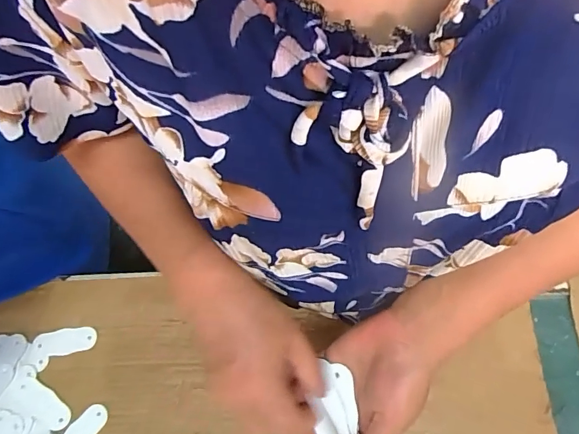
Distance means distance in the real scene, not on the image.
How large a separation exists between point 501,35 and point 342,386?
276 millimetres

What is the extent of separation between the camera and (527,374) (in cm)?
47.1

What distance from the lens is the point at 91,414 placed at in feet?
1.569

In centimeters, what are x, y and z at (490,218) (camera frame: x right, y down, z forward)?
(10.2, 0.1, 21.7)

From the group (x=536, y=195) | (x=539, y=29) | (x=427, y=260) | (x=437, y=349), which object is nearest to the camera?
(x=539, y=29)

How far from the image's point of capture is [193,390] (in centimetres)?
48.2

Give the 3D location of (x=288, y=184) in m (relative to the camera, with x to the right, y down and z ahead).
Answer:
(0.000, -0.015, 0.208)

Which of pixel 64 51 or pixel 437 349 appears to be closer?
pixel 64 51

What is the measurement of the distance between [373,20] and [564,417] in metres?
0.501

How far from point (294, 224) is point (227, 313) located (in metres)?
0.092

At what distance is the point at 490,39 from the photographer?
5.85 inches

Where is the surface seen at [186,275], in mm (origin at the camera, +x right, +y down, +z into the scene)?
(-70, 40, 296)

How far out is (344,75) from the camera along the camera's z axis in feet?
0.513

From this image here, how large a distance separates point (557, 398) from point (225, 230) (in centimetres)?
44.5

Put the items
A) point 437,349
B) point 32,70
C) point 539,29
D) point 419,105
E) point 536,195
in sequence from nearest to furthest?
point 539,29 < point 419,105 < point 536,195 < point 32,70 < point 437,349

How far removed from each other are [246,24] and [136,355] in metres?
0.438

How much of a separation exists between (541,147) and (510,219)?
47 mm

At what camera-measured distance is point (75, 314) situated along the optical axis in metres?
0.527

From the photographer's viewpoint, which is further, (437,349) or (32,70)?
(437,349)

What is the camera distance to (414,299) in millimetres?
318

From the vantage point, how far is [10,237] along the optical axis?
1.505 feet

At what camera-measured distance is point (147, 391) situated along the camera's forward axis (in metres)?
0.484
